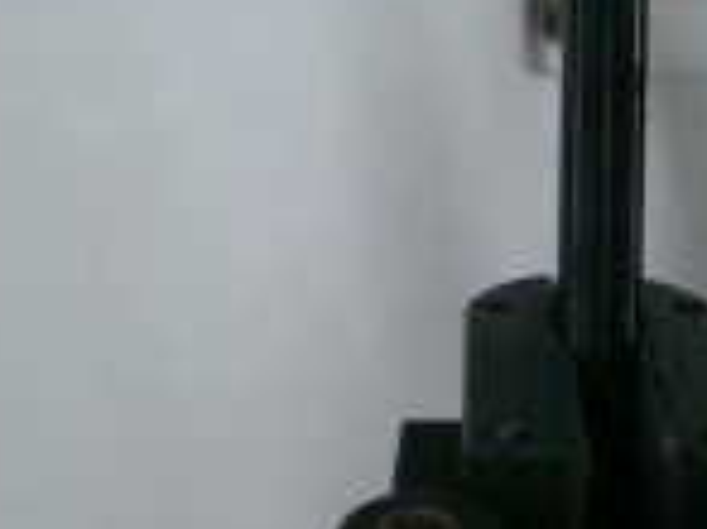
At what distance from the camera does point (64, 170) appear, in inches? I'd estimate 6.4 inches.
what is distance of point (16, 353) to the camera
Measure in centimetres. Maybe 16.8 centimetres.
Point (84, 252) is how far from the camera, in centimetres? About 16.4 centimetres from the camera.
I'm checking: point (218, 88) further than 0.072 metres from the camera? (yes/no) yes
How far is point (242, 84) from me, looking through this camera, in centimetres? 15.5 centimetres, roughly.
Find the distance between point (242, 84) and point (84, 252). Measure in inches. 1.4 inches
